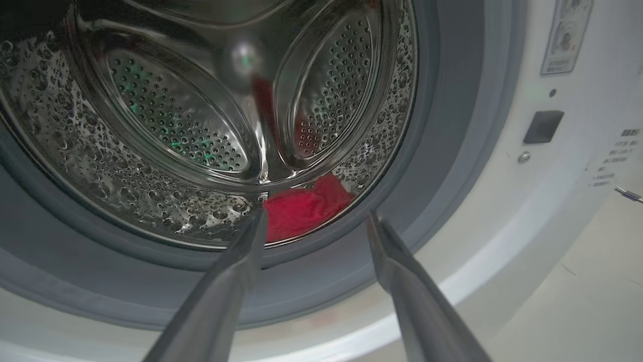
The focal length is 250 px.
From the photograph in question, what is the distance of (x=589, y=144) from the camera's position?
0.494 ft

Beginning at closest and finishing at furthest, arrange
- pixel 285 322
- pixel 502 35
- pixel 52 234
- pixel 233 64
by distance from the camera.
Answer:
pixel 502 35, pixel 52 234, pixel 285 322, pixel 233 64

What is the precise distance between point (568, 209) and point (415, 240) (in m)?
0.117

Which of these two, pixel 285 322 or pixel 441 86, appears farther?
pixel 285 322

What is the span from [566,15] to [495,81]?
47 mm

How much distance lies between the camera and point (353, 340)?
0.239m

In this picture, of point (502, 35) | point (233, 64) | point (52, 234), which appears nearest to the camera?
point (502, 35)

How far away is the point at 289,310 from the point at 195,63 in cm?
36.3

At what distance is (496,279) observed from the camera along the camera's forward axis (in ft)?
0.688

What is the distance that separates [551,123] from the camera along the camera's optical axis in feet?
0.494

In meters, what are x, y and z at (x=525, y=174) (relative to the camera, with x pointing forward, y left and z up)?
(0.171, -0.144, 0.001)

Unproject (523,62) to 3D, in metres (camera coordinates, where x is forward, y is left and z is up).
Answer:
(0.126, -0.106, 0.060)

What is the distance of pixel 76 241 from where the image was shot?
169mm

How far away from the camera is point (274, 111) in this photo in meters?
0.423

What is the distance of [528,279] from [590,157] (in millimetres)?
136

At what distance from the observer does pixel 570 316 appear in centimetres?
50.5

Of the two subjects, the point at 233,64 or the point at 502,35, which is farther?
the point at 233,64

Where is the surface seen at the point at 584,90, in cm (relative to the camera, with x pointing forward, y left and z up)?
(14.0, -15.7, 5.1)

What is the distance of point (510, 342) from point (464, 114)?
56.1 cm

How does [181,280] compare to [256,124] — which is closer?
[181,280]

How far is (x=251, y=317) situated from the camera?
0.198 metres

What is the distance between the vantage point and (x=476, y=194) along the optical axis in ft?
0.570

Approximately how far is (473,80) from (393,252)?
0.345ft
